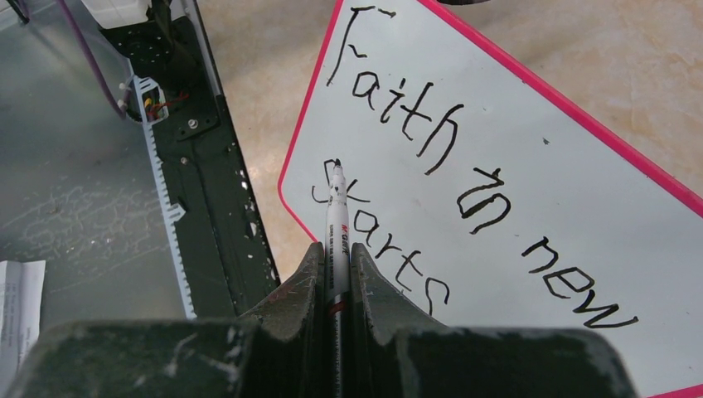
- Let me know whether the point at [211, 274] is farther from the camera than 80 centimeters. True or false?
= false
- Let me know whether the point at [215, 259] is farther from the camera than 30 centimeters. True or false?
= true
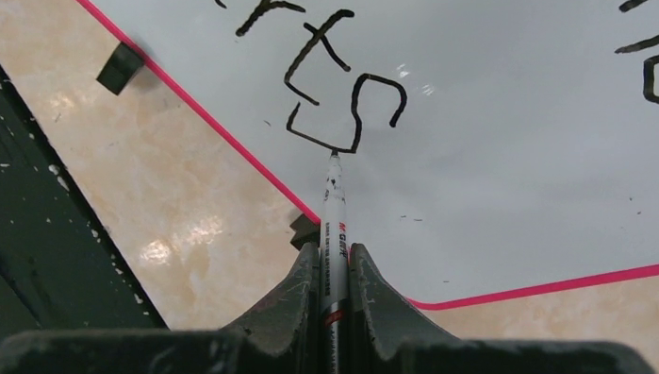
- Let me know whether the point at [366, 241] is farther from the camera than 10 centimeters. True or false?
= true
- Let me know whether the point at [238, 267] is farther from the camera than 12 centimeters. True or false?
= true
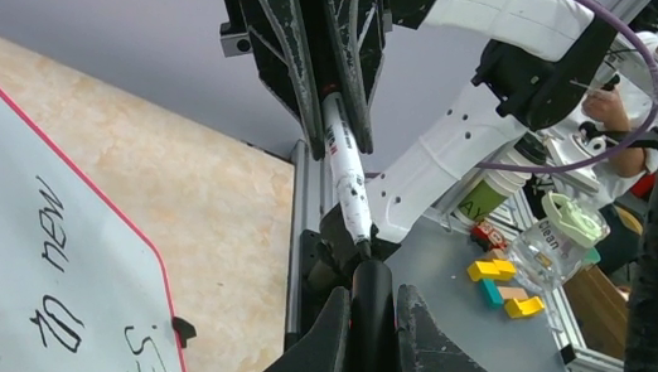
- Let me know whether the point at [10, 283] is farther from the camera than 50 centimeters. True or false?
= false
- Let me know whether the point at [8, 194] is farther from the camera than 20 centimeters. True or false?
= true
